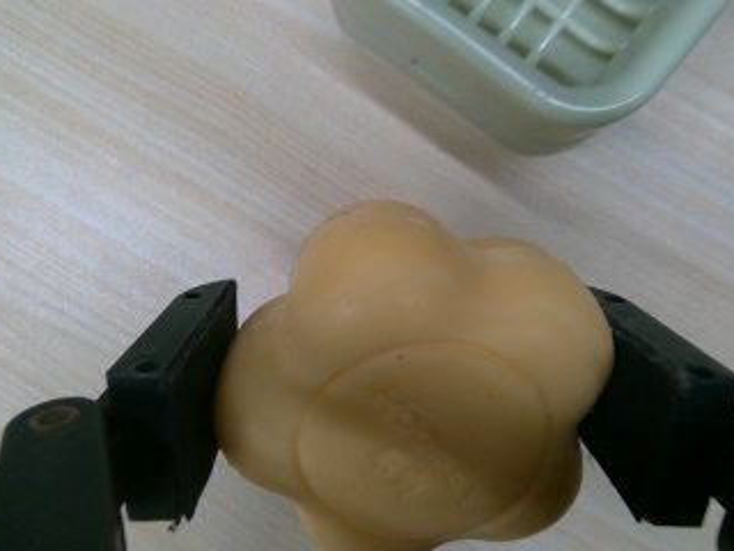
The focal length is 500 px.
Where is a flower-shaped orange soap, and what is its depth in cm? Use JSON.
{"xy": [416, 373], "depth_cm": 6.8}
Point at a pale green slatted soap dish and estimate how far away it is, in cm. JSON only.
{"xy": [531, 90], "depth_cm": 10.6}
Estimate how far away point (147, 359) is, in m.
0.071
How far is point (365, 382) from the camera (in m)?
0.069
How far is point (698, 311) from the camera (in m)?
0.141
